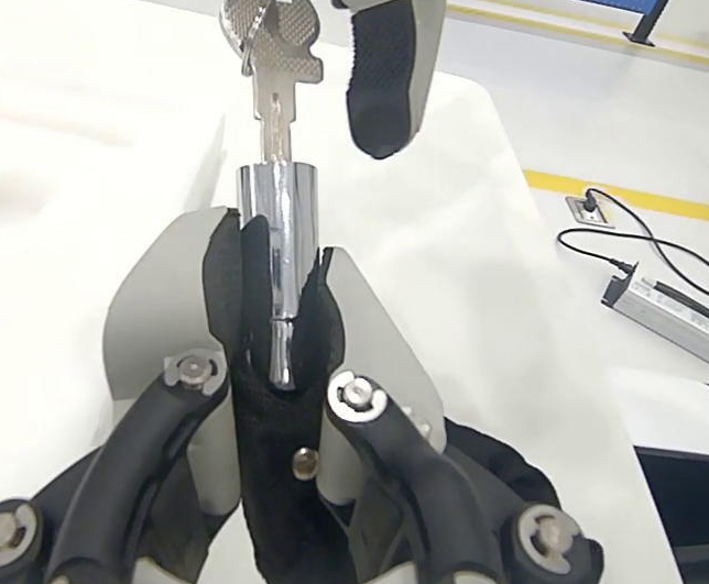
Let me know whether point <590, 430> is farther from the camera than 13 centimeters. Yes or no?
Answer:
Yes
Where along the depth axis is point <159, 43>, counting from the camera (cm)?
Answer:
49.8 centimeters
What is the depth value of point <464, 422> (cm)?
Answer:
28.5 centimeters
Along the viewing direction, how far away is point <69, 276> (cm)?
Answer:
23.1 centimeters
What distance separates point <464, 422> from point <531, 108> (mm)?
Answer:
2077 millimeters
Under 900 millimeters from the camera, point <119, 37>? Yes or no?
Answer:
Yes
